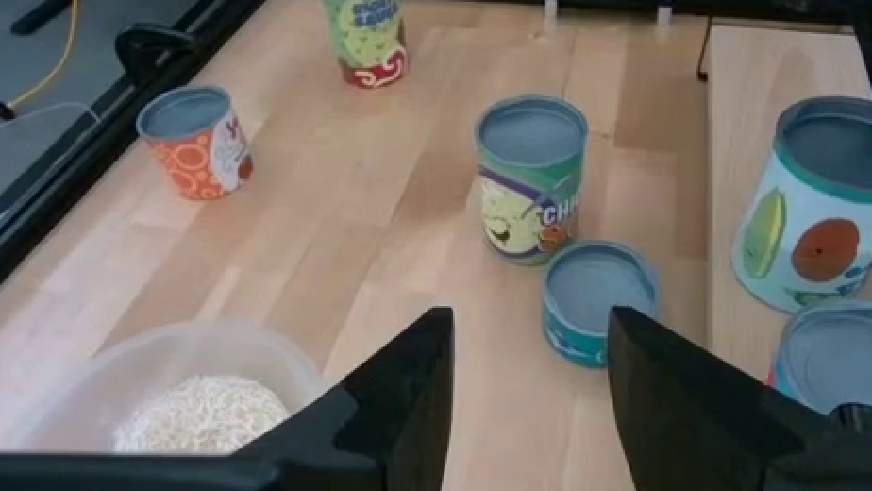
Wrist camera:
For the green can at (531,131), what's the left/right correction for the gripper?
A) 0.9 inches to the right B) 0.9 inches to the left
A)
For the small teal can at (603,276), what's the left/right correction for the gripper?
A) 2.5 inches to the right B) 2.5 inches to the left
A)
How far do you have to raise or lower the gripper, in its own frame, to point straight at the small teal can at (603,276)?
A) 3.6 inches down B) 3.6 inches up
A)
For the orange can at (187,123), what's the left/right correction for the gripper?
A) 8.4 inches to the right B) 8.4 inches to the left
B)
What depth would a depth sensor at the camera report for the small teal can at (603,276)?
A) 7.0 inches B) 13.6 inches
B)
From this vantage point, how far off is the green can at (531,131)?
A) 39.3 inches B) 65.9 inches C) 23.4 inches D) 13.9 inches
D)
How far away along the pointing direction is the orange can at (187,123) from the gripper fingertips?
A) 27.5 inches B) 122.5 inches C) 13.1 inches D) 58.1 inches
C)
